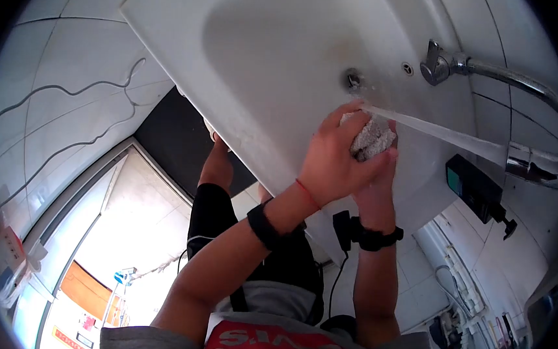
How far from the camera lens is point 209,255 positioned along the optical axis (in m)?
0.242

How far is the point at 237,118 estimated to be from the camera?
11.34 inches

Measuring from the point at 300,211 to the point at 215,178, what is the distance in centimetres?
57.7

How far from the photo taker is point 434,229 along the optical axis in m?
0.797

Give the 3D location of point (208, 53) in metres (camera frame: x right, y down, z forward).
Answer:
(-0.102, -0.175, 0.237)

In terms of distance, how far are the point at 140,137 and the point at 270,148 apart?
3.746ft

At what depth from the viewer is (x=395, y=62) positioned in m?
0.291

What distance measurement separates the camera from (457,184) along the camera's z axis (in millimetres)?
320

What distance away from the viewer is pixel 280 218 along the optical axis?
243 millimetres

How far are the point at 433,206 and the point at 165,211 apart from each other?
63.45 inches

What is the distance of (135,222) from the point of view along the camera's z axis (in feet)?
4.707

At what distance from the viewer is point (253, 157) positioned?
0.317 m

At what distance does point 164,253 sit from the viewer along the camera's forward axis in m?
1.642

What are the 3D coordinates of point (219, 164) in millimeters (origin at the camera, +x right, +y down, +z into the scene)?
(-260, -45, 852)

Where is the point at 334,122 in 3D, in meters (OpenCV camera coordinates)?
(0.069, -0.065, 0.235)
